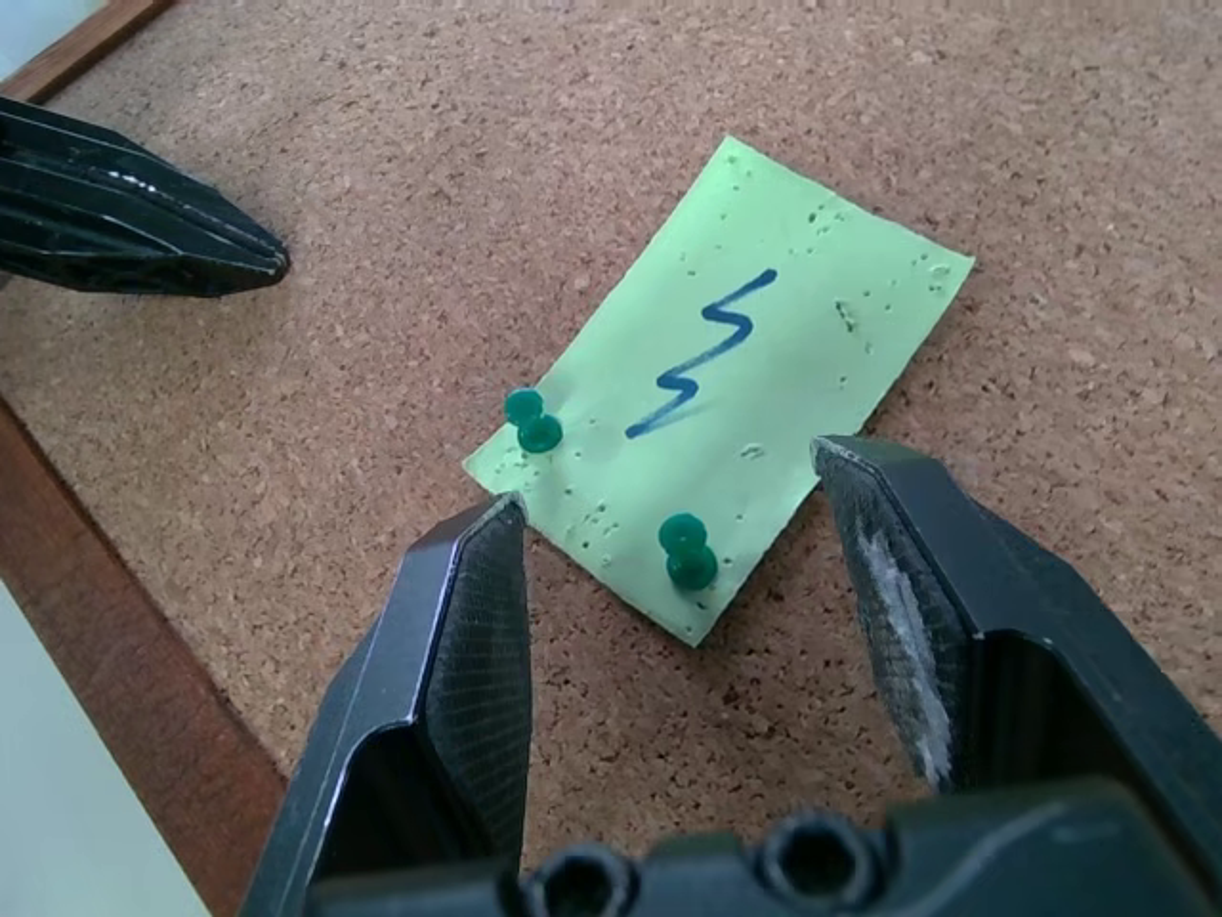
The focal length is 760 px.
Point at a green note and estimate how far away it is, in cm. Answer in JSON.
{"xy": [821, 295], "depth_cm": 13.8}
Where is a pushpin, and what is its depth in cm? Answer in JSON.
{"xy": [541, 434], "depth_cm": 13.3}
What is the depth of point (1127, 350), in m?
0.125
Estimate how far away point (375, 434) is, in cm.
14.4
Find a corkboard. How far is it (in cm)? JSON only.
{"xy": [464, 170], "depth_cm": 16.9}
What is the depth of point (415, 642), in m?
0.071
